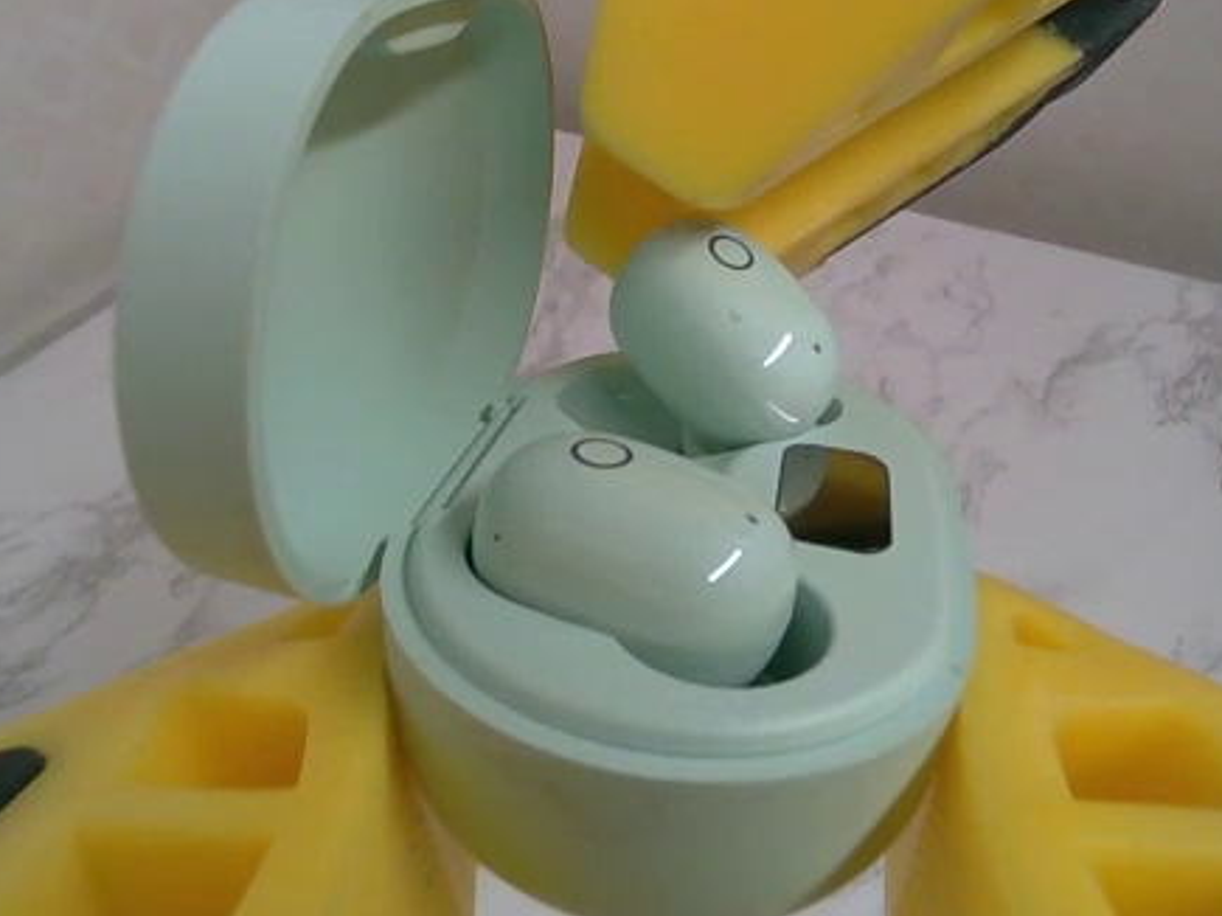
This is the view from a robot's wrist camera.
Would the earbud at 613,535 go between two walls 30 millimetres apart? yes
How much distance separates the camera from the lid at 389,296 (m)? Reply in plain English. From the lens, the lid at 389,296 is about 0.102 metres away.
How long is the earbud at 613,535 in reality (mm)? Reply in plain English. The longest side of the earbud at 613,535 is approximately 22 millimetres.
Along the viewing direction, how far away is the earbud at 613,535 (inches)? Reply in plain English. The earbud at 613,535 appears at a camera distance of 2.8 inches.
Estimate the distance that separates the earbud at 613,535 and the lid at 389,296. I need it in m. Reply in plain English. The estimated distance from the lid at 389,296 to the earbud at 613,535 is 0.042 metres.
